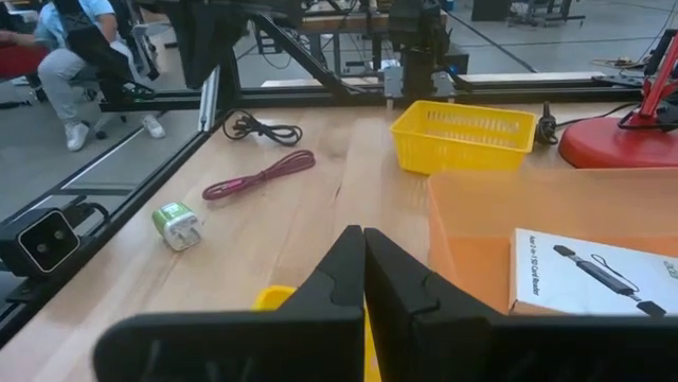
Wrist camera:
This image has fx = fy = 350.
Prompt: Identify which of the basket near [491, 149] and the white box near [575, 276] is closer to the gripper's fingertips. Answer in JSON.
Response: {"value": "white box"}

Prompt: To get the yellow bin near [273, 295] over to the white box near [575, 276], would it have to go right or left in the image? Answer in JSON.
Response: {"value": "right"}

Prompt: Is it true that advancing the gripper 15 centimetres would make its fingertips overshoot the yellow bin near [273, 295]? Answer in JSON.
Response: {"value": true}

